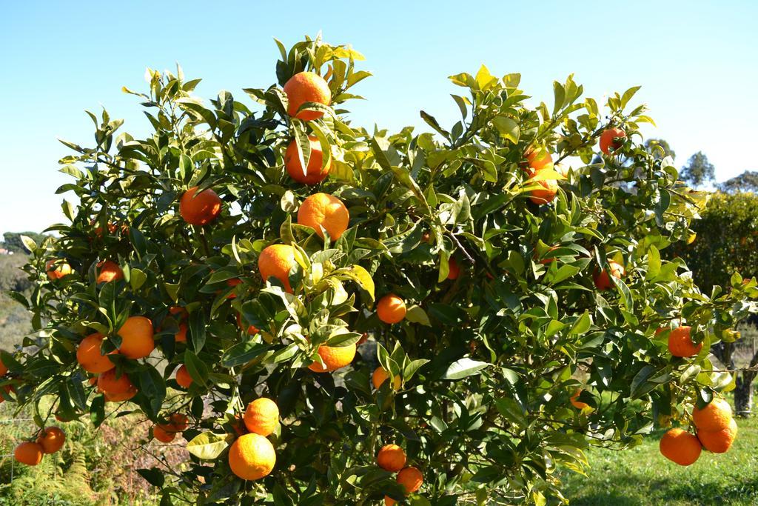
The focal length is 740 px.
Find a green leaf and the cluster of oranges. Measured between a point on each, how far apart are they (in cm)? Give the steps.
Green leaf: at (464, 369), depth ≈ 128.8 cm
Cluster of oranges: at (705, 435), depth ≈ 134.1 cm
Gap across the image ≈ 46.4 cm
Depth gap = 134.1 - 128.8 = 5.3 cm
Distance = sqrt(gap across the image^2 + depth gap^2) = sqrt(46.4^2 + 5.3^2) = 46.7 cm
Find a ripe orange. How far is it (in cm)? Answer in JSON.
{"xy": [323, 215], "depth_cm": 110.1}
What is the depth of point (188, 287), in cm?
127.8
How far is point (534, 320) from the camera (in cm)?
126.0
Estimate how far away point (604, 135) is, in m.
1.541
